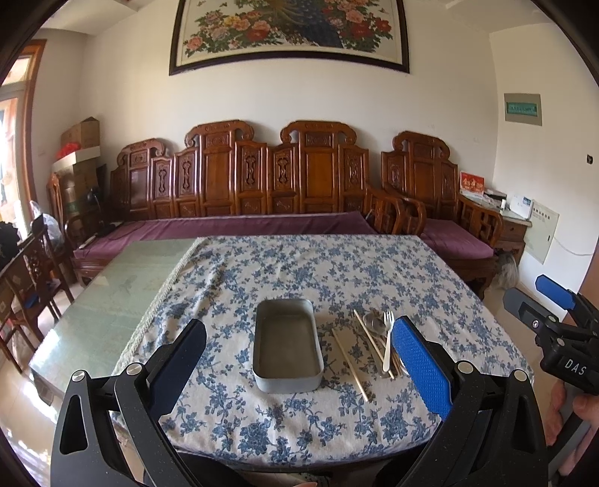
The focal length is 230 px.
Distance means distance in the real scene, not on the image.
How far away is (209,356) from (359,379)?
0.306 m

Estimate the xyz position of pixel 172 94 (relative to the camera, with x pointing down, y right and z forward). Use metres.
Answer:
(-1.224, -0.969, 1.235)

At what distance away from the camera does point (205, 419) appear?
29.6 centimetres

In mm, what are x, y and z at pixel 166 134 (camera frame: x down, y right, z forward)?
(-923, -1017, 1379)

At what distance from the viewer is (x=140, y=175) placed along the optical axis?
1443mm

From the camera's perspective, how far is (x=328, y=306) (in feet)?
1.885

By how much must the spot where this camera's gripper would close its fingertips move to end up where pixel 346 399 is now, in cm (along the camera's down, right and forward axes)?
(22.2, 8.5, 21.5)

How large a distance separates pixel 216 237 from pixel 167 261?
246 millimetres

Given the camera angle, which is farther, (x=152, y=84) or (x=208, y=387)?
(x=152, y=84)

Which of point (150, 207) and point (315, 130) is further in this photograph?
point (150, 207)

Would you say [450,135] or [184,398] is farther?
[450,135]

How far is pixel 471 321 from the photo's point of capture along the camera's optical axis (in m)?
0.483

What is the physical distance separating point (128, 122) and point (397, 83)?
2.160 metres

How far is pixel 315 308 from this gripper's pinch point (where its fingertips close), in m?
0.450

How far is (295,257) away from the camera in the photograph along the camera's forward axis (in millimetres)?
794

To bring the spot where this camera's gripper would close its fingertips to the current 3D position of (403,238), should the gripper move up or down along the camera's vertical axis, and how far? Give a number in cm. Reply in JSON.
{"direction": "up", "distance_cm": 11.0}

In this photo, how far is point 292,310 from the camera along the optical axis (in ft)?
1.732

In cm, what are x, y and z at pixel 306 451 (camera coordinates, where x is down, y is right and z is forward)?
(30.2, 1.2, 25.8)

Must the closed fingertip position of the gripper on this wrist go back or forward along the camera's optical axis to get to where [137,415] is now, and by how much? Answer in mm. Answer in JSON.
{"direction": "back", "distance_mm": 87}

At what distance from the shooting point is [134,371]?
6.3 centimetres

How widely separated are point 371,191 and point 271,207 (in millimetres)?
680

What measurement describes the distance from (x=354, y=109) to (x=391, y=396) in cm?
165.7

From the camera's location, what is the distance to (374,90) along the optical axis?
128.7cm

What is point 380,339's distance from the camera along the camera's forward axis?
0.466 m

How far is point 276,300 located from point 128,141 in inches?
75.55
